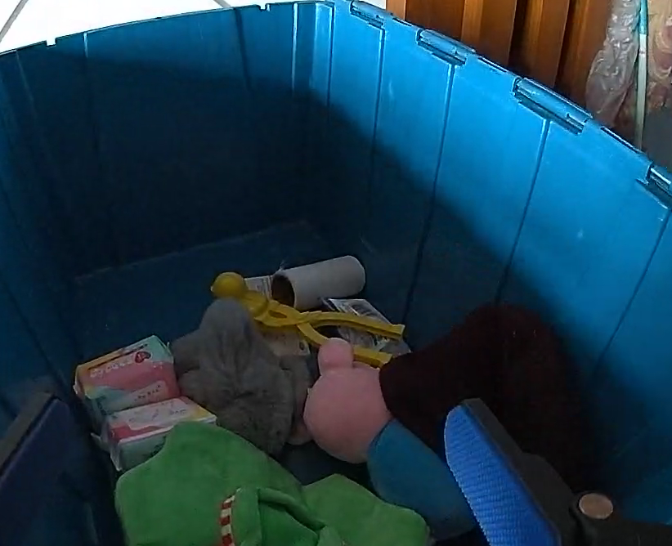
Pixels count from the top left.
Along the viewing direction, how far away is the spot at <67, 60>?
=> 0.402 meters or so.
Q: distance between the spot at <584, 511> and the spot at <490, 87>?
=> I'd say 0.305 meters.
i need the depth for the spot at <396, 477>
=> Around 0.324 meters.
